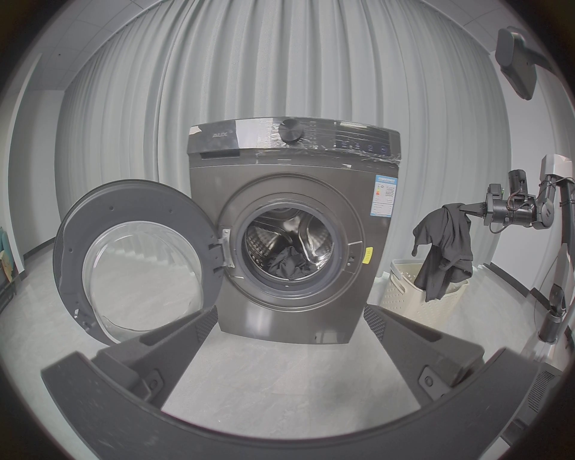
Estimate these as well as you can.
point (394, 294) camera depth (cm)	58.4
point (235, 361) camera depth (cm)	50.2
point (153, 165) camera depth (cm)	83.9
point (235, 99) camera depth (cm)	72.9
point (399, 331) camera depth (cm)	6.1
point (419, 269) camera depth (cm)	66.8
